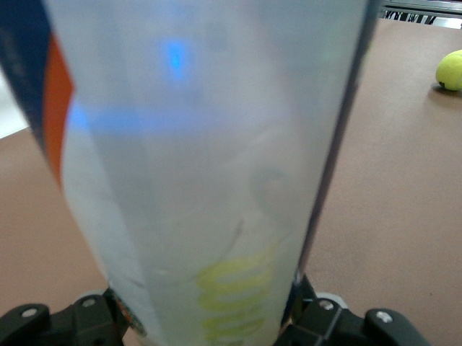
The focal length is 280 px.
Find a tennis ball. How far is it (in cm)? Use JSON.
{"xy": [450, 68], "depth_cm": 47.2}
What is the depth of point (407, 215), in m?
0.272
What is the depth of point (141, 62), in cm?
5.1
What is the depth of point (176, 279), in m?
0.079
